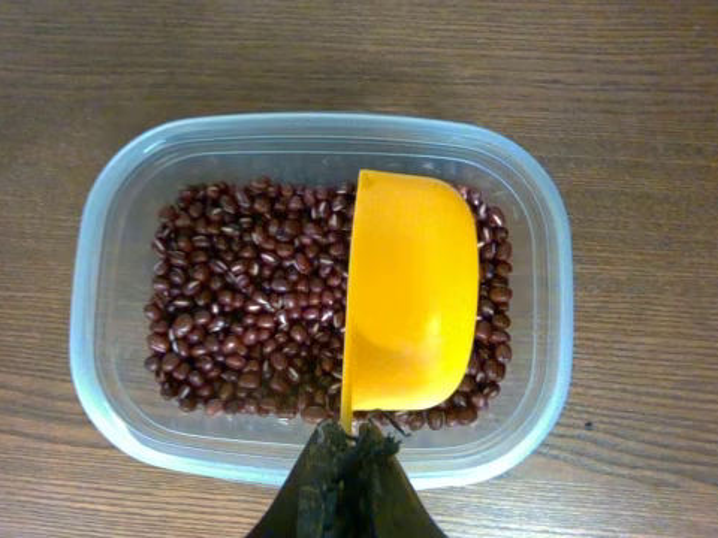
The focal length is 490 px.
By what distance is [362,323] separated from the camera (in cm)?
9.8

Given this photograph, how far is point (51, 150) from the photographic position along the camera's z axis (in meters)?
0.24

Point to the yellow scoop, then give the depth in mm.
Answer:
(410, 292), 100 mm

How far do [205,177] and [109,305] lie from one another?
2.28 inches

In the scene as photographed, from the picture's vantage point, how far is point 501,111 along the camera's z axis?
235 millimetres

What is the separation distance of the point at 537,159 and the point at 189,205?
160 millimetres

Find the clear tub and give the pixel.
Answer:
[105,224]

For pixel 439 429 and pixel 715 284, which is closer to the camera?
pixel 439 429

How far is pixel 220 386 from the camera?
18.4 cm

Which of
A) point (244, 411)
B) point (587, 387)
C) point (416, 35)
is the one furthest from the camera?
point (416, 35)

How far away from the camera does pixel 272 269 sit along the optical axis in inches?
7.48

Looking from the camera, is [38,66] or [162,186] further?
[38,66]

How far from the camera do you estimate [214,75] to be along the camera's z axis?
242mm

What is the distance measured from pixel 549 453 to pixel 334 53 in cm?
21.5

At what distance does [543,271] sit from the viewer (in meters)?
0.16

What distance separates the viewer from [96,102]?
243mm

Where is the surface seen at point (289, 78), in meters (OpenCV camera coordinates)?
(-0.035, -0.095, 0.240)

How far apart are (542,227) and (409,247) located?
0.07m

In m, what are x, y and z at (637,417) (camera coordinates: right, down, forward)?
(0.125, 0.067, 0.217)
